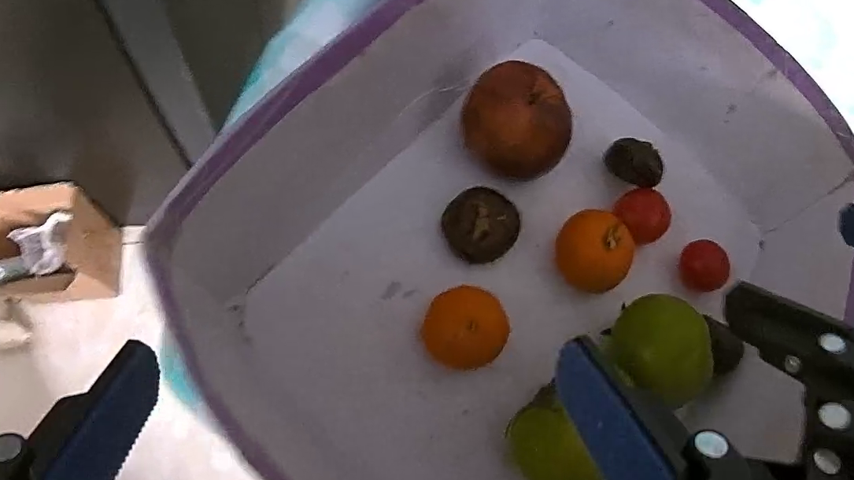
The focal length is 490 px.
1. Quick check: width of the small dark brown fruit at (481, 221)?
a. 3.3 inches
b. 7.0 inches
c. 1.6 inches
c. 1.6 inches
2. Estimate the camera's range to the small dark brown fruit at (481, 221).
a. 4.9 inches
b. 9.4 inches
b. 9.4 inches
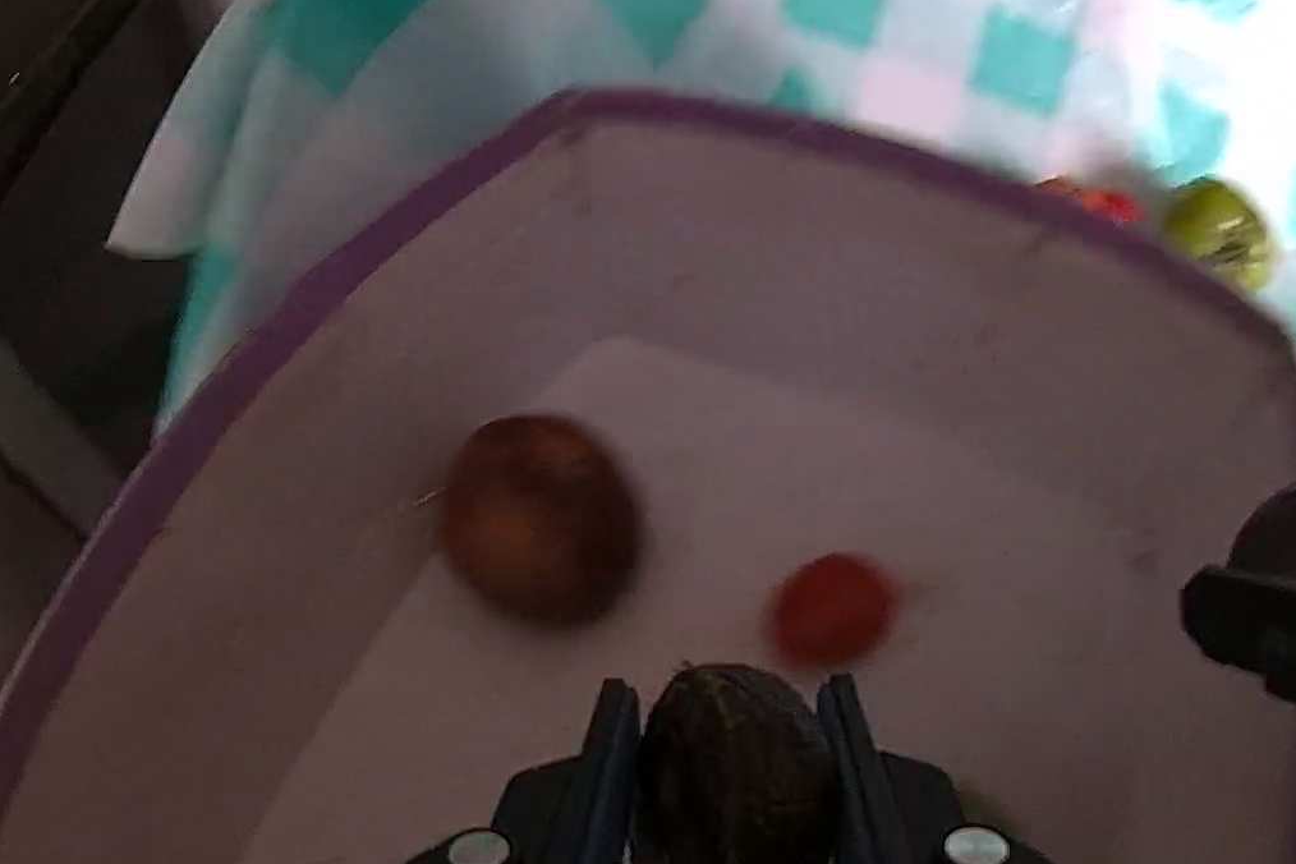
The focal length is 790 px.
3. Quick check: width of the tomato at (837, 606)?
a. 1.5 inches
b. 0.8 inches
a. 1.5 inches
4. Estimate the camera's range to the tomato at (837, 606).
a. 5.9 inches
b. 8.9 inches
b. 8.9 inches
